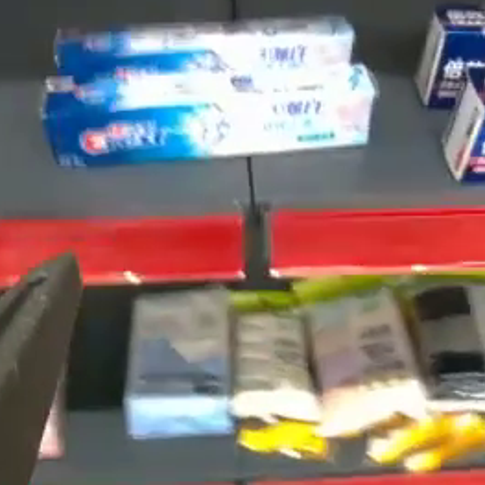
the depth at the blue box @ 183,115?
35.9 cm
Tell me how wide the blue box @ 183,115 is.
4.8 cm
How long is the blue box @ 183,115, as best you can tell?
19.3 cm
